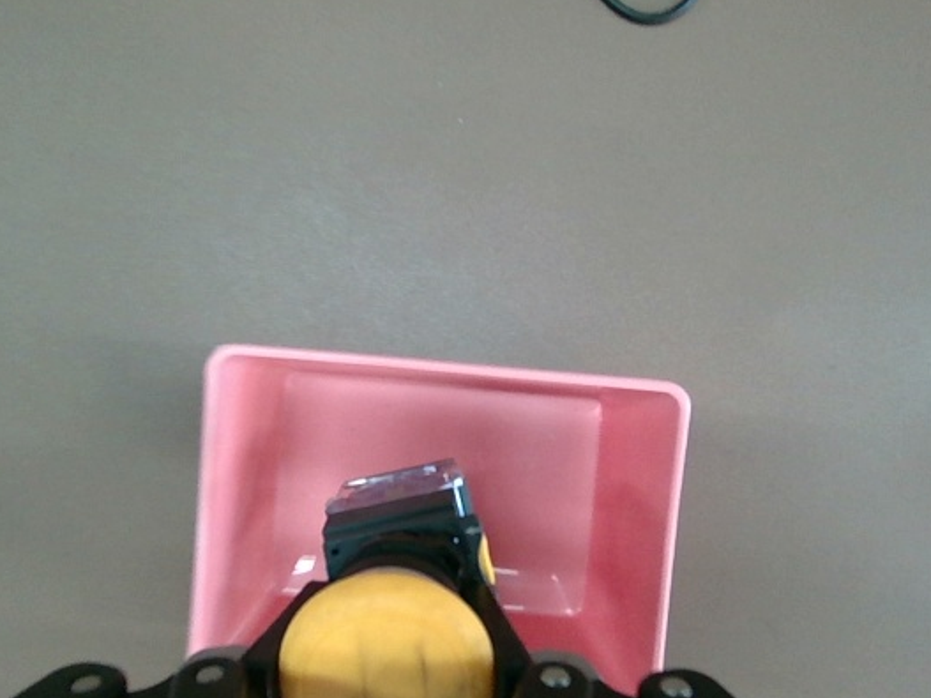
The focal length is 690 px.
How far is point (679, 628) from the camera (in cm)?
28.0
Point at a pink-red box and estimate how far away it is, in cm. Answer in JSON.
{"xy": [638, 493], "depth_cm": 23.3}
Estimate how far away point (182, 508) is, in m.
0.272
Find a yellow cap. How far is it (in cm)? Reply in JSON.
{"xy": [387, 668], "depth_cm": 12.0}
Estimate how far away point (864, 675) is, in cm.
28.3
